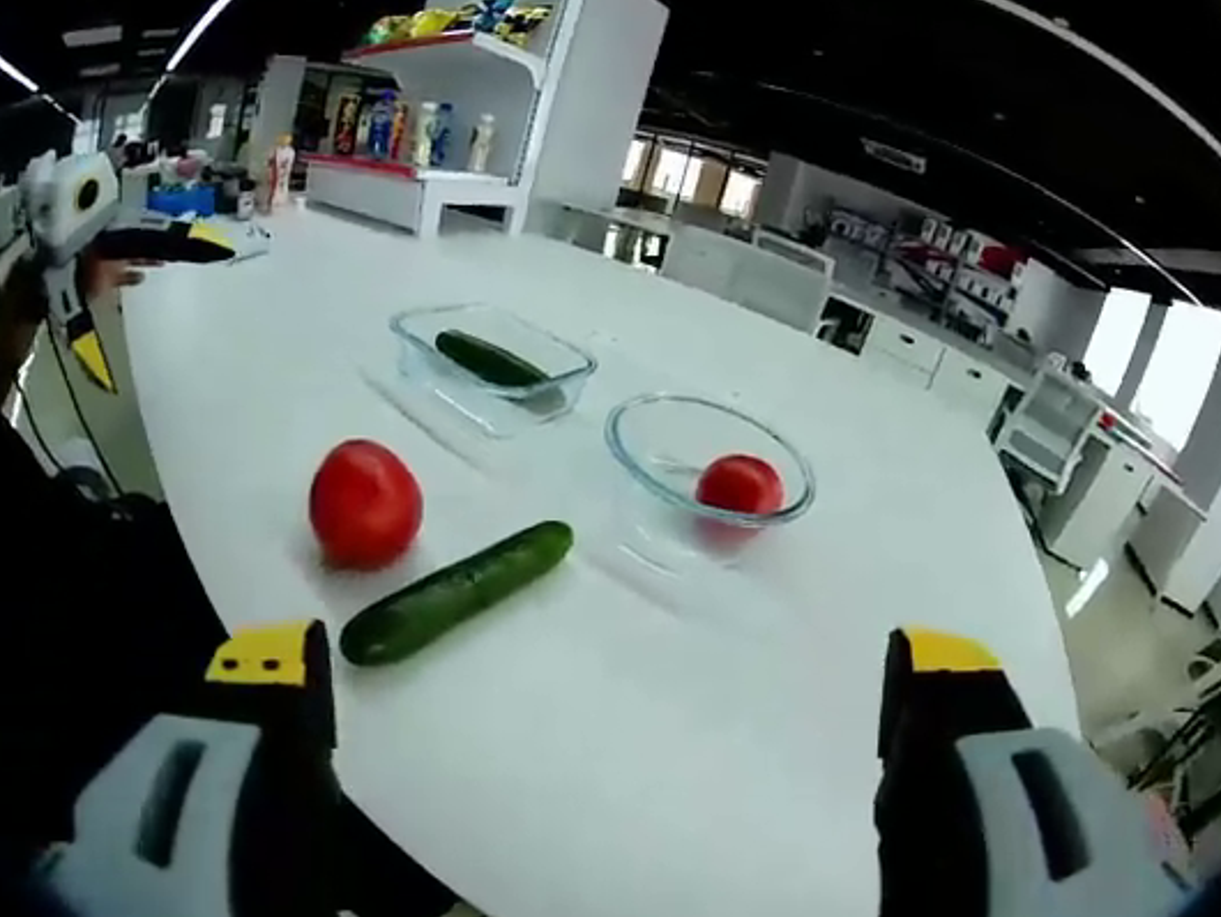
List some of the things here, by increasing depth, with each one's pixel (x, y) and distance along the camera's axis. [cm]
1. green cucumber: [395, 627]; 19.9 cm
2. red tomato: [365, 505]; 23.4 cm
3. red tomato: [736, 482]; 34.9 cm
4. round glass bowl: [662, 443]; 43.9 cm
5. green cucumber: [494, 365]; 47.6 cm
6. snack bag: [425, 24]; 99.2 cm
7. snack bag: [517, 26]; 103.2 cm
8. snack bag: [390, 28]; 106.0 cm
9. white display shelf: [411, 63]; 111.4 cm
10. white office chair: [793, 291]; 116.1 cm
11. white drawer cabinet: [959, 381]; 192.7 cm
12. white drawer cabinet: [888, 337]; 208.2 cm
13. white drawer cabinet: [892, 365]; 209.1 cm

